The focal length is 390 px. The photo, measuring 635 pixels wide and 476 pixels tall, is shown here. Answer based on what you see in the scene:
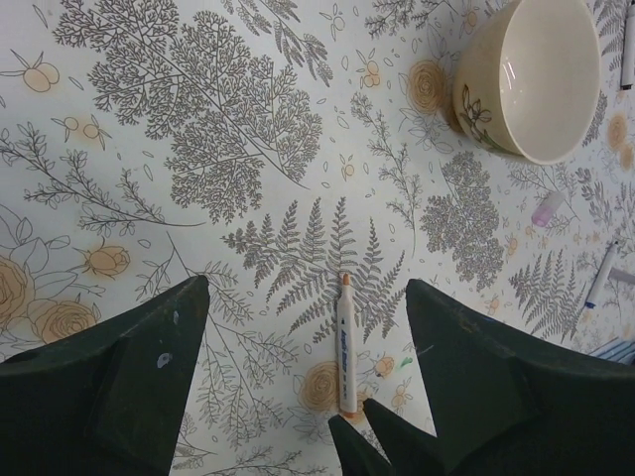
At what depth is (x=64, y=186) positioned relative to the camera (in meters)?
0.193

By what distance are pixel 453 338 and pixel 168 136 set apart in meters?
0.181

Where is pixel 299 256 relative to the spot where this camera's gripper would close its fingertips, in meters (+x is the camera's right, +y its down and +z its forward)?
(-0.006, -0.008, 0.113)

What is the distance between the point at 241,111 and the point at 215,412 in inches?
7.47

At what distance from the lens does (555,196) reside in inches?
14.82

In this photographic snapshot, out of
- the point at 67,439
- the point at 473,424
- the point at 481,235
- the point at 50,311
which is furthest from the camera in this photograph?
the point at 481,235

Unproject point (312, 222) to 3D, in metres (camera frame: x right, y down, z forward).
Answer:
(0.002, -0.013, 0.263)

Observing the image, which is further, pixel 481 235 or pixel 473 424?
pixel 481 235

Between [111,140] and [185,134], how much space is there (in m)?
0.038

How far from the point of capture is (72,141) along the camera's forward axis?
0.192 meters

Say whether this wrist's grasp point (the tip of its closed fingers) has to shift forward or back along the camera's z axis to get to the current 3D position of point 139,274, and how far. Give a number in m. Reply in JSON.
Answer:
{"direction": "forward", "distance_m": 0.067}

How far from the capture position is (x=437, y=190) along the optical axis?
0.313 m

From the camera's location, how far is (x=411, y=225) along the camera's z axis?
1.004ft

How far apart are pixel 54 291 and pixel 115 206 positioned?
0.173 ft

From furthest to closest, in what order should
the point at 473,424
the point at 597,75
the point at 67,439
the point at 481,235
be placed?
1. the point at 481,235
2. the point at 597,75
3. the point at 473,424
4. the point at 67,439

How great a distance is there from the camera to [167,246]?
22.1 cm

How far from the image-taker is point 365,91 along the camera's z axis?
26.8cm

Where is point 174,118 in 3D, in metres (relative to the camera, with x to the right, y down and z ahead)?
(-0.074, -0.068, 0.213)

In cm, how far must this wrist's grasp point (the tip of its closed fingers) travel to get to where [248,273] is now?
10.5

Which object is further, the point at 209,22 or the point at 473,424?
the point at 209,22

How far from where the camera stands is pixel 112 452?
0.080 m

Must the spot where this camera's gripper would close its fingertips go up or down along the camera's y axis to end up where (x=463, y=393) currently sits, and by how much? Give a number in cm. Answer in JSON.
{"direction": "down", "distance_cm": 1.9}

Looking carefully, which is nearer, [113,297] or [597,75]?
[113,297]

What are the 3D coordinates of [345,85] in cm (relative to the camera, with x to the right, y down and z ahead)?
(2.4, -10.4, 25.9)

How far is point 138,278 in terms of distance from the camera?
0.216 meters

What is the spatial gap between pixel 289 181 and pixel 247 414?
158mm

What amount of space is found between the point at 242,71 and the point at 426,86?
14.4 cm
